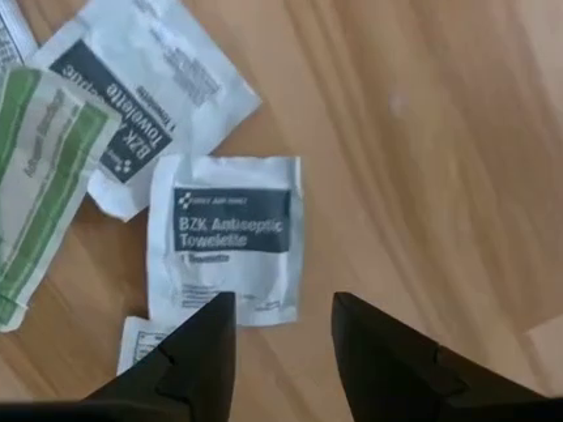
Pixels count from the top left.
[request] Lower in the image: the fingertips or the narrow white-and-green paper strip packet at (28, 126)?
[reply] The fingertips
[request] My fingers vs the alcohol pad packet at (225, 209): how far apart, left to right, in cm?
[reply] Left: 1.9 centimeters
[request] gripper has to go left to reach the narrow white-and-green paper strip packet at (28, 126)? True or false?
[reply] True
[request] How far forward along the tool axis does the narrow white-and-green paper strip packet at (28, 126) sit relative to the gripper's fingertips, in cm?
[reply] Roughly 2.6 centimeters
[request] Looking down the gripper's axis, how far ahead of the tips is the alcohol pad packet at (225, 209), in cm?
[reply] Roughly 3.0 centimeters
